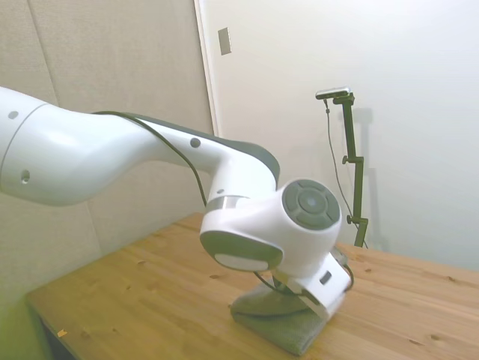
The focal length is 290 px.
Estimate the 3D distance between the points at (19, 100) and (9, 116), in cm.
2.6
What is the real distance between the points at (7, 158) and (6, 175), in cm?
1.7
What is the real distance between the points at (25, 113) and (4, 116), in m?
0.017
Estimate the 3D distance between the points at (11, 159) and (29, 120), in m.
0.042
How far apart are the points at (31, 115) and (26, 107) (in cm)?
1.2
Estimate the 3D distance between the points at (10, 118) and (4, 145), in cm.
2.7
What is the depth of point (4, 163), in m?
0.281
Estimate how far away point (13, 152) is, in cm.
28.1
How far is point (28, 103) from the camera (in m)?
0.304
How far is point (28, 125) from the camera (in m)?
0.289
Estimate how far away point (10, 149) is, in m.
0.280
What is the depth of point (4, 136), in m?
0.279
